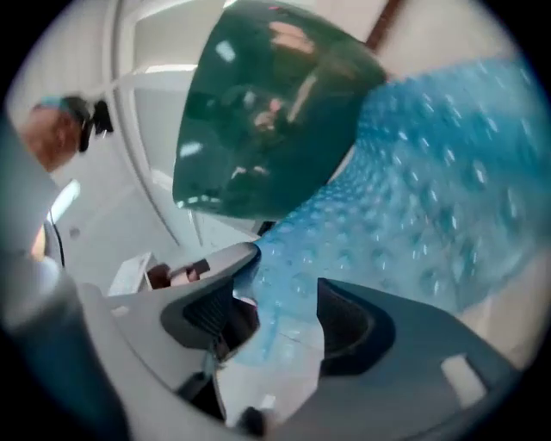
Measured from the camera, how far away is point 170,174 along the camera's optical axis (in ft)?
5.80

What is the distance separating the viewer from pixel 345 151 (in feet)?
1.21

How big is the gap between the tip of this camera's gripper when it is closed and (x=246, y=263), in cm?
3.9

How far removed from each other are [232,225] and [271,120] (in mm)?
931

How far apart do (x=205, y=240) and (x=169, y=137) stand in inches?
56.42

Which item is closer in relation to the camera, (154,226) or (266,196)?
(266,196)

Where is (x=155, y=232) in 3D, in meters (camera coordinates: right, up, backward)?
(-3.564, -0.505, -3.071)

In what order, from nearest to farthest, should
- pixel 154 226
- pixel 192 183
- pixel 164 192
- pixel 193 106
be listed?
pixel 193 106 < pixel 192 183 < pixel 164 192 < pixel 154 226

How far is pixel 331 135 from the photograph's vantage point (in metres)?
0.34

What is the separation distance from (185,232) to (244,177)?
3.39 meters

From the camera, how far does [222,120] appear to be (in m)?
0.33

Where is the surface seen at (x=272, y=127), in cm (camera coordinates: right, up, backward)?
(-0.7, 25.8, -34.4)

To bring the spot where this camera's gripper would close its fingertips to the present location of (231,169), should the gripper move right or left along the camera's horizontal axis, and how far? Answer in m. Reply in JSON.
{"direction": "left", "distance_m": 0.152}

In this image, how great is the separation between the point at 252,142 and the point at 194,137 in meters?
0.21

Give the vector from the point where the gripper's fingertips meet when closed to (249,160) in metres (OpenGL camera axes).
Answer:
(-0.080, 0.238, -0.312)

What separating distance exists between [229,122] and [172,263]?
573.4cm

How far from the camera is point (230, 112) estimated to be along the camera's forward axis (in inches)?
12.44

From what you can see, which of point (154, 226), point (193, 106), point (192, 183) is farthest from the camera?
point (154, 226)

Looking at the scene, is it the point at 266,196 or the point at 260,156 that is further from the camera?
the point at 266,196

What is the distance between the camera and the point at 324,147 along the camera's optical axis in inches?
14.59

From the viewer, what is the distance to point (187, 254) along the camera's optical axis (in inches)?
177.07

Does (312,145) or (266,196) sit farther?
(266,196)

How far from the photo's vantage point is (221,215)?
2.146ft

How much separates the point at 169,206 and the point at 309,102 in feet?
9.76

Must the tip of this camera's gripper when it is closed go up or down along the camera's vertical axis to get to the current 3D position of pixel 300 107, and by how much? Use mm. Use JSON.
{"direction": "up", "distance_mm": 355}

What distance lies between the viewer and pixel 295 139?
1.185 feet

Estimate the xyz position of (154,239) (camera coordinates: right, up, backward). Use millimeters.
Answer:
(-3704, -760, -3136)
